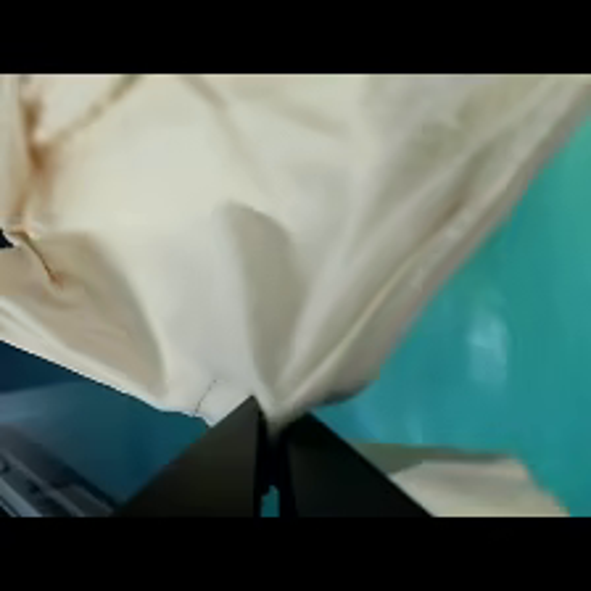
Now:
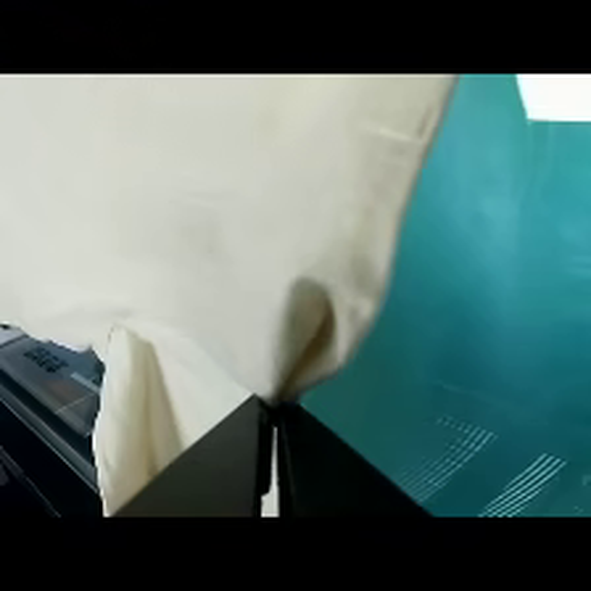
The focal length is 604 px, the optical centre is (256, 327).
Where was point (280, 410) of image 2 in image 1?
on the gripper
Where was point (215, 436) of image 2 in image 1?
on the gripper
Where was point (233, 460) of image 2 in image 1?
on the gripper
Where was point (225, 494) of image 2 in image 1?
on the gripper
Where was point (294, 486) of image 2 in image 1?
on the gripper
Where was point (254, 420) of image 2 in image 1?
on the gripper
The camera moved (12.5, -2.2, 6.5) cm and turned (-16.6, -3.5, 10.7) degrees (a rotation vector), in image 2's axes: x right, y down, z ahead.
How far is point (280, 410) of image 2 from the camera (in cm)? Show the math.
Same point in image 1: it moves with the camera, so can't triangulate
Estimated depth ≈ 14.8 cm
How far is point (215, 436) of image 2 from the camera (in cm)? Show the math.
Same point in image 1: it moves with the camera, so can't triangulate
Estimated depth ≈ 13.1 cm
